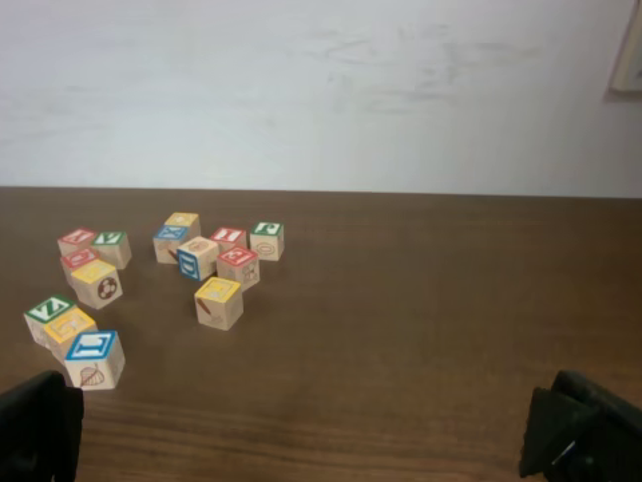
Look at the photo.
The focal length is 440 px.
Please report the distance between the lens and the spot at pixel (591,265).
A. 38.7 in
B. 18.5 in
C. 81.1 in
B.
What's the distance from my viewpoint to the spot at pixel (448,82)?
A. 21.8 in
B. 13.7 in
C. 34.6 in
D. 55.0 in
A.
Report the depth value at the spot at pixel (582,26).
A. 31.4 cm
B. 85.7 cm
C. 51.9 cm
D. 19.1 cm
C.
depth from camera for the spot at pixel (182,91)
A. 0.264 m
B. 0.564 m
B.
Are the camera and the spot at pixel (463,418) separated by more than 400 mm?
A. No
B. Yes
A.
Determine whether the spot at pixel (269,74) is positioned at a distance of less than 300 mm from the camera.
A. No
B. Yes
A.
